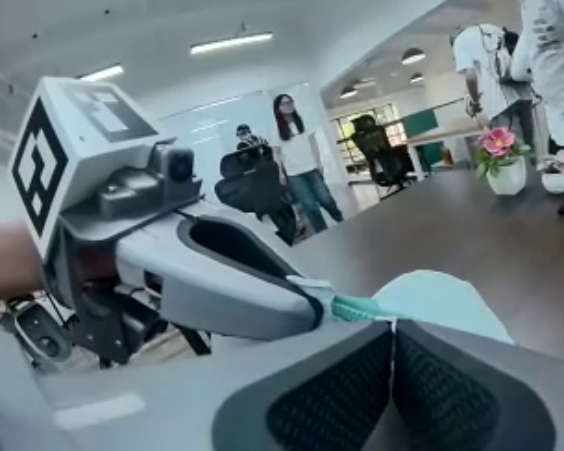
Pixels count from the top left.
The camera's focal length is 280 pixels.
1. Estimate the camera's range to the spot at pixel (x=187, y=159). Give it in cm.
18 centimeters
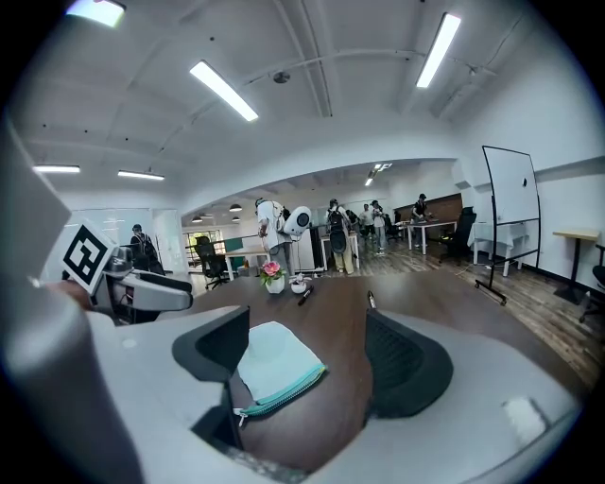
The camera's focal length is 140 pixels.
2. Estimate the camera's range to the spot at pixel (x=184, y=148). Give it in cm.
270 centimeters
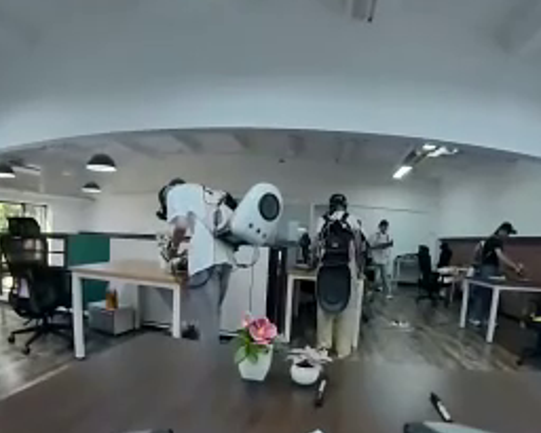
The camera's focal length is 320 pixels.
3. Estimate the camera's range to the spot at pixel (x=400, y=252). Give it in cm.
505 centimeters
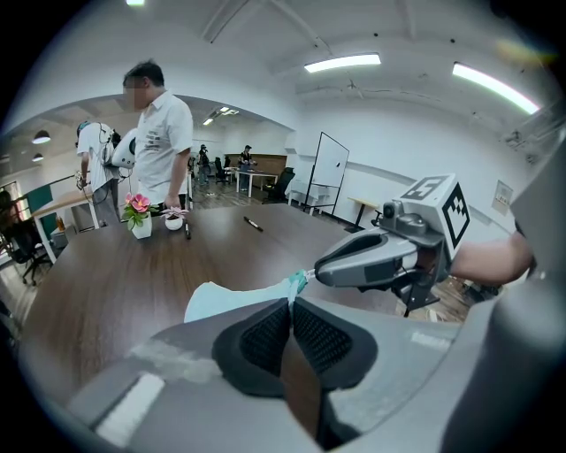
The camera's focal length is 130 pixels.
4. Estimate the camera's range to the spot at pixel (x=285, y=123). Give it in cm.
269 centimeters
